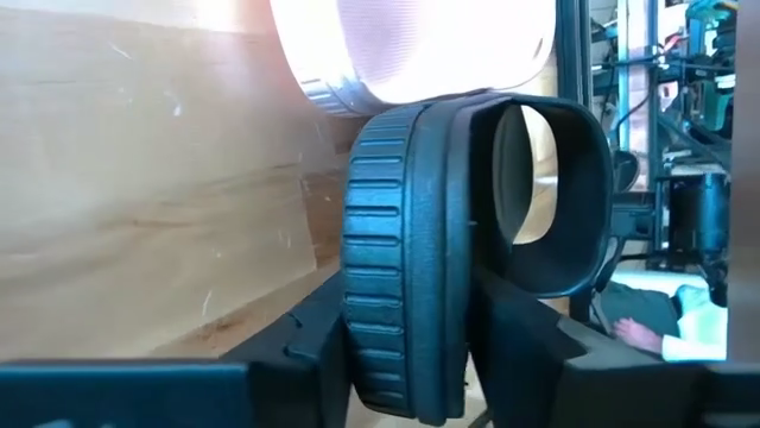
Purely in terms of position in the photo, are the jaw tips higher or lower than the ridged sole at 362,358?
higher
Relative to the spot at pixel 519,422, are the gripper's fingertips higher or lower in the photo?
higher
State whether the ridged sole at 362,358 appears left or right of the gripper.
left
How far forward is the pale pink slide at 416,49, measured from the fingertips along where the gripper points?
about 3.4in
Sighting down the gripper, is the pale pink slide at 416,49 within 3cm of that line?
no
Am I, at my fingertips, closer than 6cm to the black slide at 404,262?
yes
